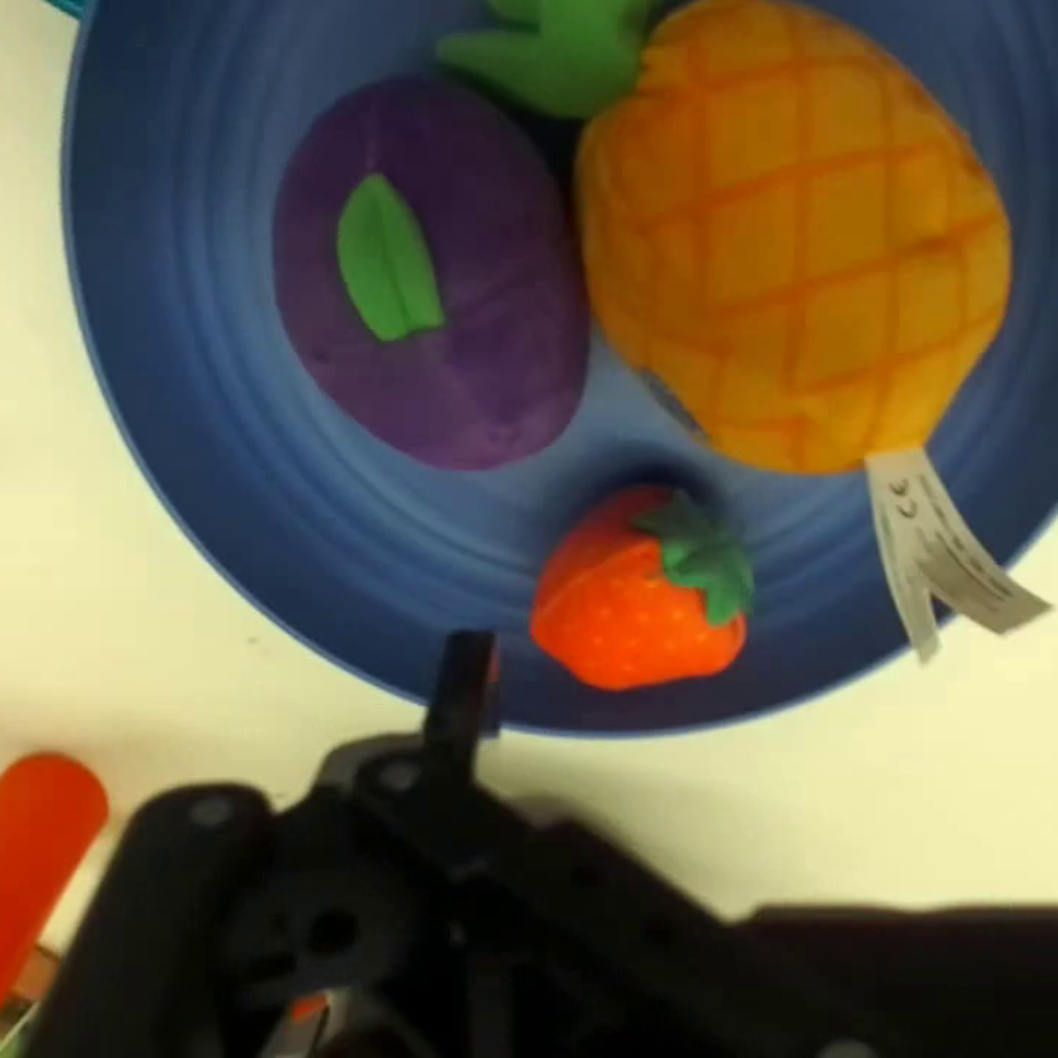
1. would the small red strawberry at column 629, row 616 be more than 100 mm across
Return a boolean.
False
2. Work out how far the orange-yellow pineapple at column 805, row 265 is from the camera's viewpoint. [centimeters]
It's 19.6 cm away.
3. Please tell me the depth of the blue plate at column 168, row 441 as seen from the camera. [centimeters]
Somewhere near 27.2 cm.
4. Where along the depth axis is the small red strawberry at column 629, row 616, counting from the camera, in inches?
That's 10.2 in.
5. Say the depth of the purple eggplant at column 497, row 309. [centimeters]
I'd say 21.8 cm.
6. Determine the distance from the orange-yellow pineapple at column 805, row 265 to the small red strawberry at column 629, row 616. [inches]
Around 3.9 in.
